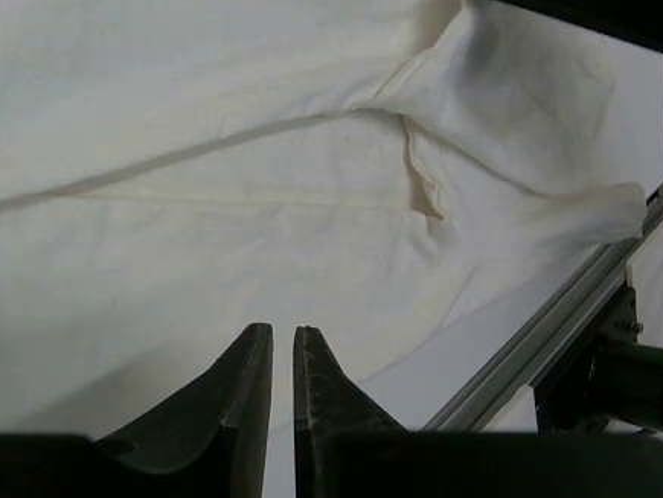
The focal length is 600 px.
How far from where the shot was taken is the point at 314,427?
83mm

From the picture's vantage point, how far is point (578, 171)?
0.44m

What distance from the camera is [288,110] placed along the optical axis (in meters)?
0.23

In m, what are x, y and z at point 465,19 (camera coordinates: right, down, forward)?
(0.069, -0.118, 0.315)

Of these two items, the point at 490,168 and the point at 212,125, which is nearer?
the point at 212,125

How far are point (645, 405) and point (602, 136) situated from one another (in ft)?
0.67

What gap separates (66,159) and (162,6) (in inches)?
2.33

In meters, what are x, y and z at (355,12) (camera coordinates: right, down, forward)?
(0.010, -0.099, 0.256)

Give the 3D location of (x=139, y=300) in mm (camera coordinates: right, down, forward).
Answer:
(-63, 17, 192)

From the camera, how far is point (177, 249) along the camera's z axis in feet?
0.66

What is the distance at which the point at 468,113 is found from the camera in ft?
1.07

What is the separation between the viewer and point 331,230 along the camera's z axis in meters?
0.26

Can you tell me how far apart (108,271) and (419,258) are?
0.17 m

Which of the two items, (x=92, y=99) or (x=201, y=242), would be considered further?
(x=201, y=242)

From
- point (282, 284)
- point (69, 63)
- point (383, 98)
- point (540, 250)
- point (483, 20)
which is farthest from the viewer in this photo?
point (540, 250)

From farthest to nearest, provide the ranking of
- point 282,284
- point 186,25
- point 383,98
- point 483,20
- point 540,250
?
point 540,250
point 483,20
point 383,98
point 282,284
point 186,25

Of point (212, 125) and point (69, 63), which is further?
point (212, 125)

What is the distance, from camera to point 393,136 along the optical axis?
11.12 inches

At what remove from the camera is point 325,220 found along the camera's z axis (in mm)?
253

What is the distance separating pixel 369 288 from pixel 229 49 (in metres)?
0.12

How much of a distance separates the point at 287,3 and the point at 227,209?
0.270ft

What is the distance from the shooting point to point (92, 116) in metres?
0.18

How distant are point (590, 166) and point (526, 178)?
10.8 cm
